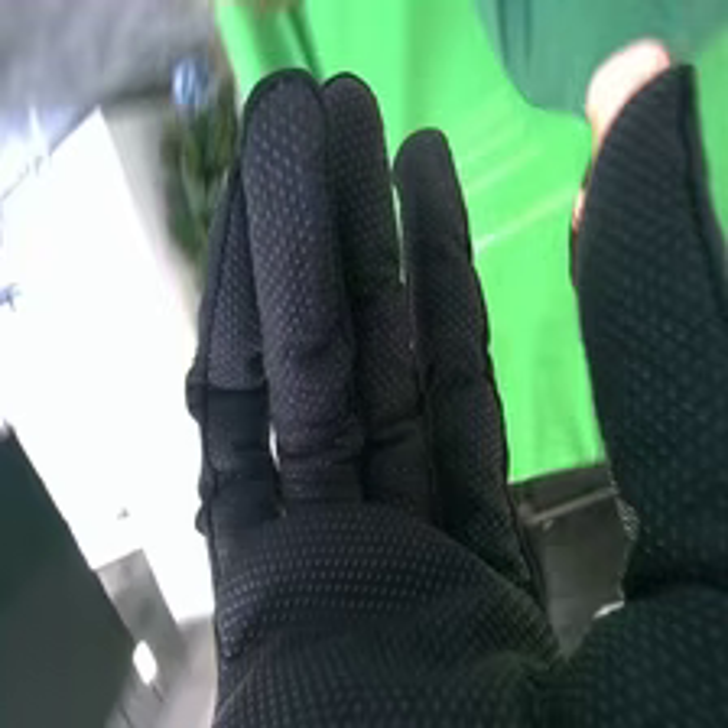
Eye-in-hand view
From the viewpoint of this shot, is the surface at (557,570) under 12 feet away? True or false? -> true
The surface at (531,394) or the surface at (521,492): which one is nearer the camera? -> surface at (531,394)
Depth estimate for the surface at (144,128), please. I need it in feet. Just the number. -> 6
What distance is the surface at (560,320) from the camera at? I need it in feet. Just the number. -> 4
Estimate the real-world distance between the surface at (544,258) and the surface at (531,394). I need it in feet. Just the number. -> 1
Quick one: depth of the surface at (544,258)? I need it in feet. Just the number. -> 4
